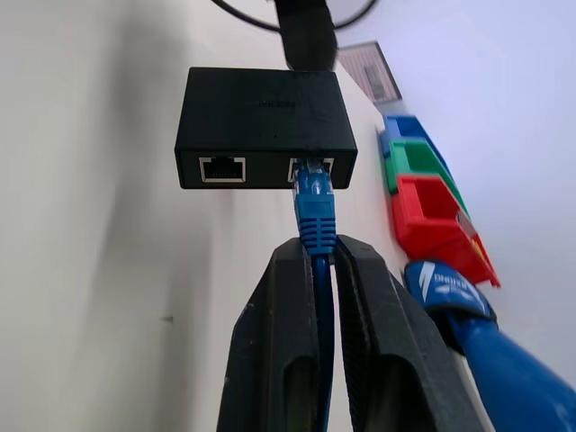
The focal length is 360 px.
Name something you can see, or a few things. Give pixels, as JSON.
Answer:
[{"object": "blue Ethernet cable", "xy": [315, 211]}]

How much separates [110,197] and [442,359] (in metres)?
0.15

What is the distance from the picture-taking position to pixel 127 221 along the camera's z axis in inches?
6.51

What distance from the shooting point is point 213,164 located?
0.372ft

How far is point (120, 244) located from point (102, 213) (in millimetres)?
16

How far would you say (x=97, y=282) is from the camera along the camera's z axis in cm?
14.1

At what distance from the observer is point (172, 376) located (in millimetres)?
146

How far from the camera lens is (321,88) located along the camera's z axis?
132 mm

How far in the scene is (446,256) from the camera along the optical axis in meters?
0.49

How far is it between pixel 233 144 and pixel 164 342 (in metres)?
0.09

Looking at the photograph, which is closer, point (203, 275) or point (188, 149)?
point (188, 149)

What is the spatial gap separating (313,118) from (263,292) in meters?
0.07

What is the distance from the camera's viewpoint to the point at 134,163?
18.6 centimetres

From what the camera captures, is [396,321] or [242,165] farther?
[242,165]

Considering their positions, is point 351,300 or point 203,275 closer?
point 351,300

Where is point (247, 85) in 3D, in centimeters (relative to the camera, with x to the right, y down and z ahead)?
(-1.3, -4.7, 13.1)

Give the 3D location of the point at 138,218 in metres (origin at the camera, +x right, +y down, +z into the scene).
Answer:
(-0.069, 0.002, 0.171)

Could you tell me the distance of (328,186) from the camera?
10.5 centimetres
